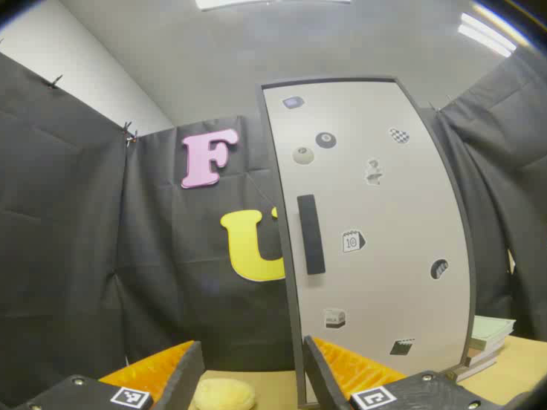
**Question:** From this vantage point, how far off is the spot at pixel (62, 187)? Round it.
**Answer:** 27 inches.

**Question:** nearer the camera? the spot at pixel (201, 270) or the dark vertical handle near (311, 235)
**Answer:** The dark vertical handle near (311, 235).

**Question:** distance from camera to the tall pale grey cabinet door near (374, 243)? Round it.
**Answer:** Close to 16 inches.

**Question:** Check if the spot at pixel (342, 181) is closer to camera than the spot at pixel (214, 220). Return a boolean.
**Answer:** True

